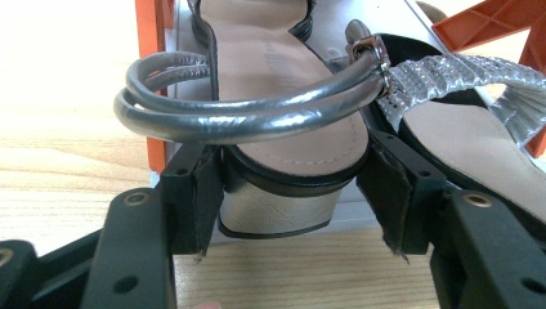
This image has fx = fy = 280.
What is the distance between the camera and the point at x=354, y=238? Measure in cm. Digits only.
13.9
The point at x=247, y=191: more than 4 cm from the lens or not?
Yes
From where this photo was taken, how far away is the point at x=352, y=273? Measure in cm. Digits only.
12.9
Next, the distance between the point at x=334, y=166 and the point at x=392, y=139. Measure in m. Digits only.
0.028
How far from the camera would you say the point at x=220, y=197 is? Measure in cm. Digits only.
9.3
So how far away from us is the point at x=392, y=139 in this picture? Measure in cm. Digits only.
9.4
